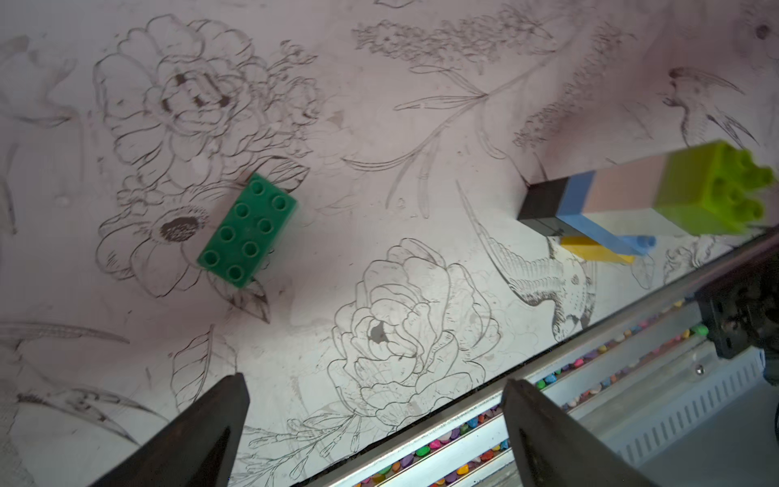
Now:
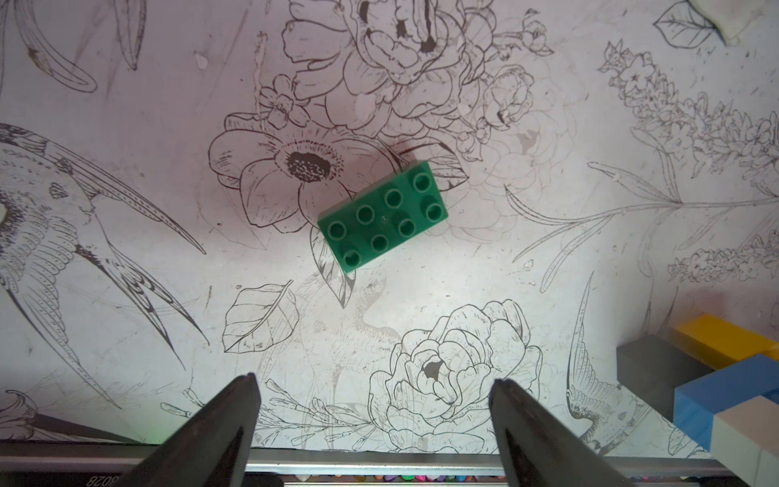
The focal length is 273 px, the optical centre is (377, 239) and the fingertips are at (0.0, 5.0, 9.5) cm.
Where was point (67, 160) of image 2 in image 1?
out of view
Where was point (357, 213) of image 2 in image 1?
[220, 237]
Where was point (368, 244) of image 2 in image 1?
[242, 254]
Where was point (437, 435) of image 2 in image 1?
[422, 392]
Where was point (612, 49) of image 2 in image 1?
[357, 32]
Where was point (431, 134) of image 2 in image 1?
[262, 155]
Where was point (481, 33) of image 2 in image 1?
[258, 73]
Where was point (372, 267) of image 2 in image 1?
[272, 276]
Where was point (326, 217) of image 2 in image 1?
[201, 254]
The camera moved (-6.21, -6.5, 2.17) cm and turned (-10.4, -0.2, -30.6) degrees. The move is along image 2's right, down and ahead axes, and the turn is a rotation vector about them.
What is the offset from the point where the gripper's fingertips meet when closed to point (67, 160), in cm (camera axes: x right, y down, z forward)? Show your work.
Match in image 1: out of view, so can't triangulate
Estimated depth ≈ 13.3 cm
Right of the camera ≈ -15.1 cm
Down from the camera ≈ -3.6 cm
Offset = (right, down, depth) - fingertips = (-15.1, -3.6, 13.3) - (0.0, 5.0, 9.5) = (-15.1, -8.6, 3.8) cm
Between the fingers? no
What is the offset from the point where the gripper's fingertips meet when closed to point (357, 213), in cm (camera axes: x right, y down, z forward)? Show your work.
Match in image 1: (220, 237)
Lens distortion: small
Corrected for the turn = (220, 237) rotated by (10.4, 0.2, 30.6) degrees = (251, 105)
Disparity in y = 105 - 213 = -108 px
Pixels from centre = 105 - 239 = -134 px
Depth = (focal length * move down - pixels from centre * move ahead) / disparity = (273 * (-6.5) - (-134) * 2.17) / (-108) = (-1774.5 - (-290.78)) / (-108) = -1483.72 / (-108) = 13.7 cm
Right of the camera = (x - centre x) * depth / focal length = (357 - 377) * 13.7 / 273 = -1.0 cm
Down from the camera = (y - centre y) * depth / focal length = (213 - 239) * 13.7 / 273 = -1.3 cm
Offset = (right, down, depth) - fingertips = (-1.0, -1.3, 13.7) - (0.0, 5.0, 9.5) = (-1.0, -6.3, 4.2) cm
Between the fingers? no
